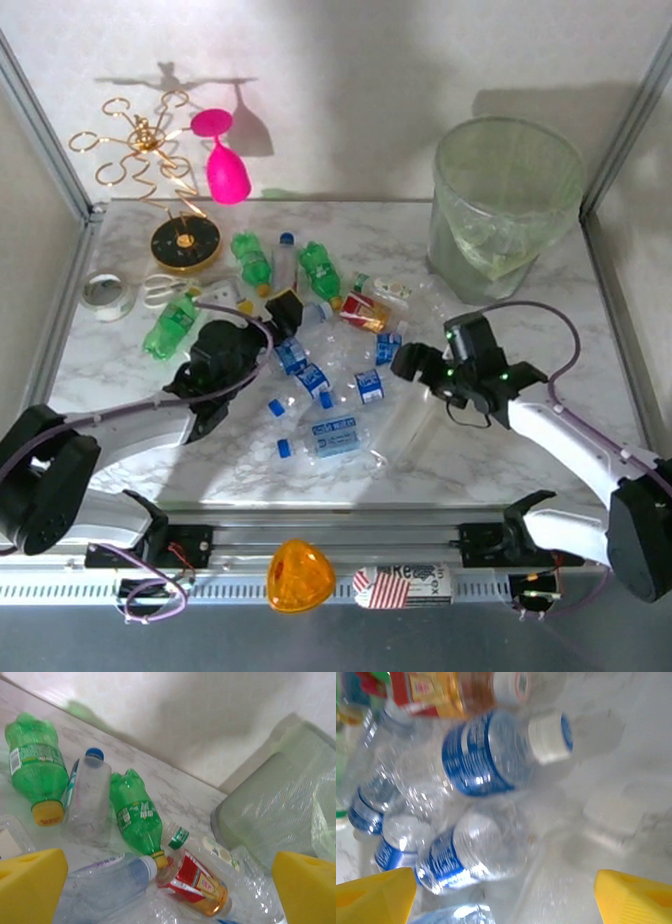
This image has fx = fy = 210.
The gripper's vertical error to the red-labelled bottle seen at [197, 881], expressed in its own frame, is 16.0 cm down.
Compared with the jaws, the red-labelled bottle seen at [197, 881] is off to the right.
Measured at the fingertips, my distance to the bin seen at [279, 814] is 35.0 cm.
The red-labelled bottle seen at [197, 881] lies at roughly 27.3 cm from the camera.
